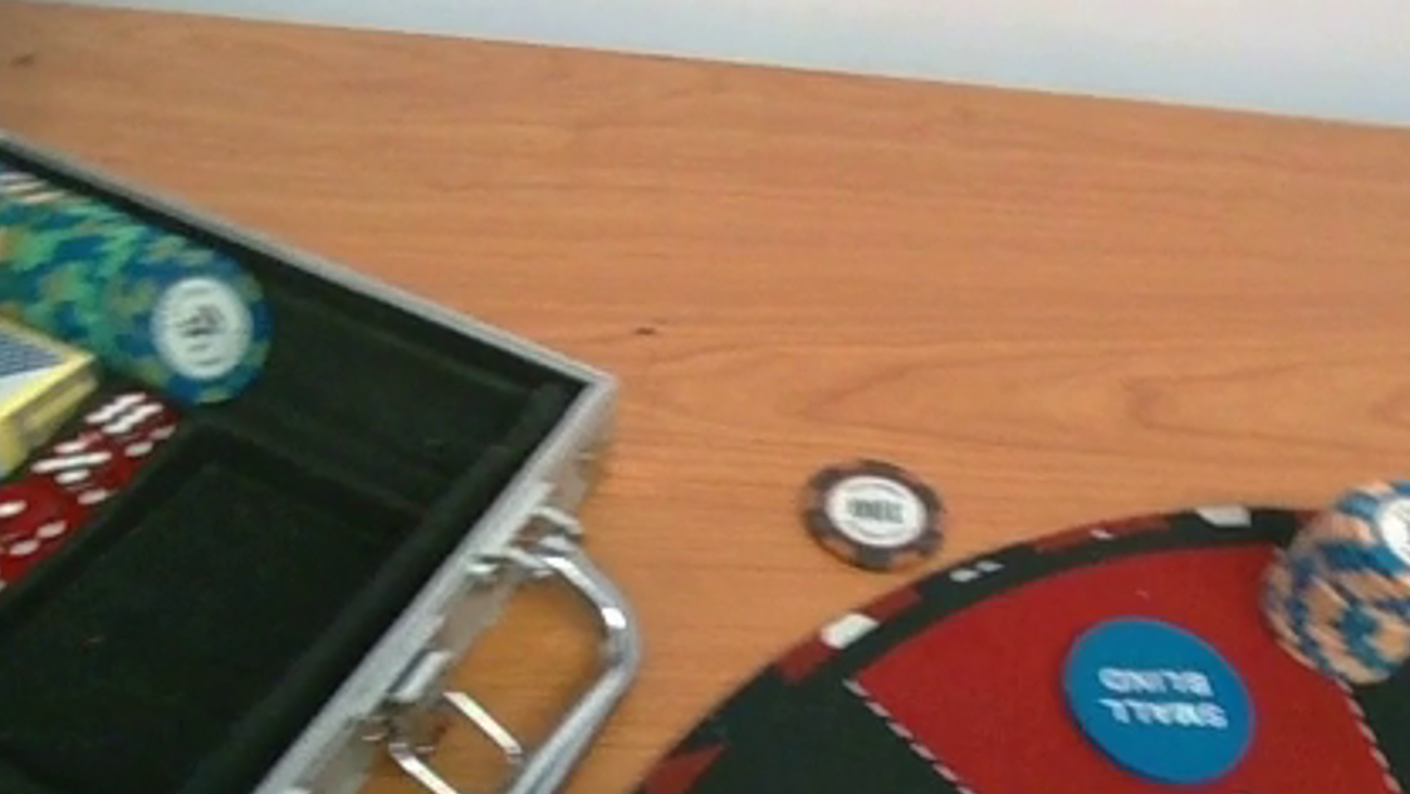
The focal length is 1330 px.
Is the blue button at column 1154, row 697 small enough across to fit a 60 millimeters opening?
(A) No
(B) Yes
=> B
